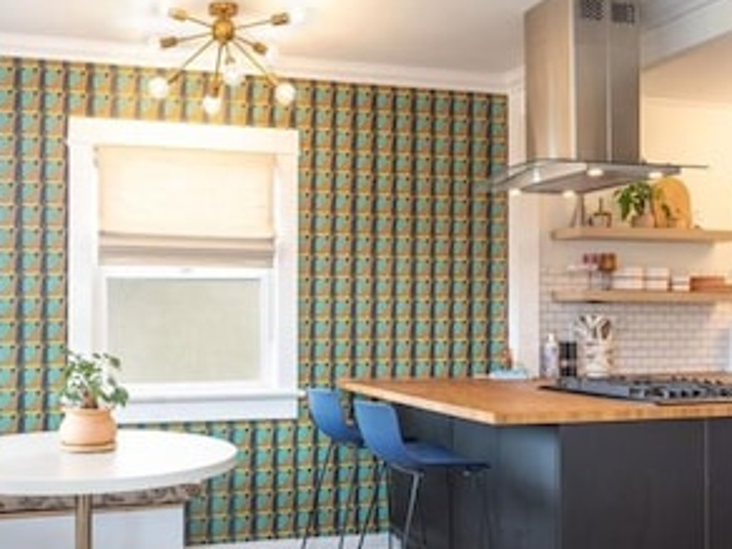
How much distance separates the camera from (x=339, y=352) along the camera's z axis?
449cm

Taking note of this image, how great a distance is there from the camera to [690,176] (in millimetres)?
5423

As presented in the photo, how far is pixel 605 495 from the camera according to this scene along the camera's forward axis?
10.2ft

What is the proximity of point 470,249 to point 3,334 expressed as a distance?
2543mm

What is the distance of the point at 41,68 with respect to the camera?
3.97 meters

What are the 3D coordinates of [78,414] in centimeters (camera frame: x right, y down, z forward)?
(-104, 51, 289)

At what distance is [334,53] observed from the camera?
14.4ft

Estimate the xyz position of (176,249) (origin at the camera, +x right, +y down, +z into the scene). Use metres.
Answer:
(-0.96, -0.12, 4.15)

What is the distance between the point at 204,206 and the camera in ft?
13.9

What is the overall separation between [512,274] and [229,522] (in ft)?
6.91

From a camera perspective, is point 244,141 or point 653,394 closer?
point 653,394

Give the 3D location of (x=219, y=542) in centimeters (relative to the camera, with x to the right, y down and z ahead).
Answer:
(-76, 139, 419)

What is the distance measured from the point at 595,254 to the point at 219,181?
7.36 ft

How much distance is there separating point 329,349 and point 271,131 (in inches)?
46.8

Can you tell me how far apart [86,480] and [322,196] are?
239 cm

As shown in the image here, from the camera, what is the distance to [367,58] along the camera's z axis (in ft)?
14.7

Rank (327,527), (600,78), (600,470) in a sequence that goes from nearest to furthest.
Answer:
(600,470) → (600,78) → (327,527)

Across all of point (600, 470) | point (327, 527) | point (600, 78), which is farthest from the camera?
point (327, 527)

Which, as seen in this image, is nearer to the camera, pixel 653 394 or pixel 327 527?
pixel 653 394

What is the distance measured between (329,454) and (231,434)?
0.55 metres

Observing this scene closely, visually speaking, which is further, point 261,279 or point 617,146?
point 261,279

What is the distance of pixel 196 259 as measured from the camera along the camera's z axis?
421 cm

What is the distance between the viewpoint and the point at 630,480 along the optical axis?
3132 millimetres
